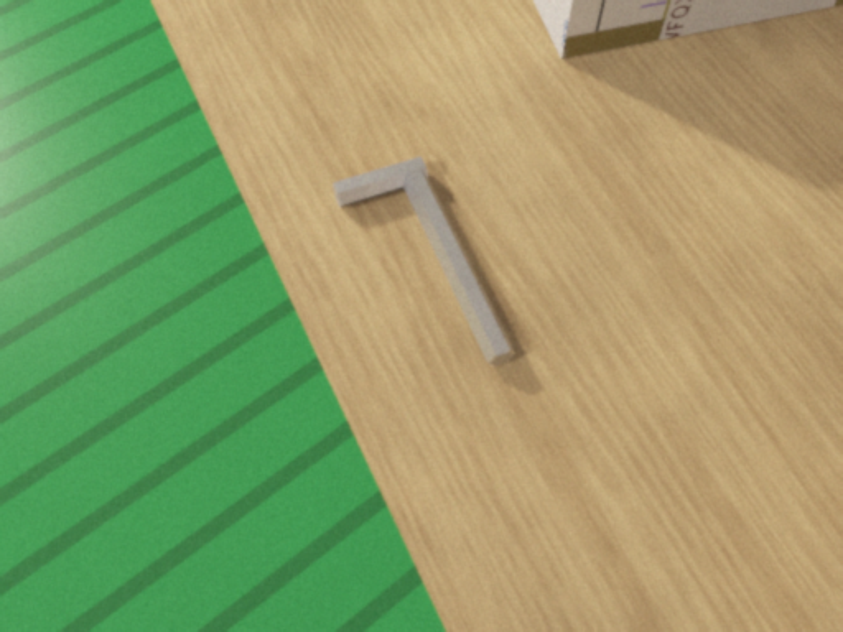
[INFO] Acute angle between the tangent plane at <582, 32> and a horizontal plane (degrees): 90
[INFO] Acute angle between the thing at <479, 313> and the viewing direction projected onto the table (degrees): 21
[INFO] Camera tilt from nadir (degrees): 30
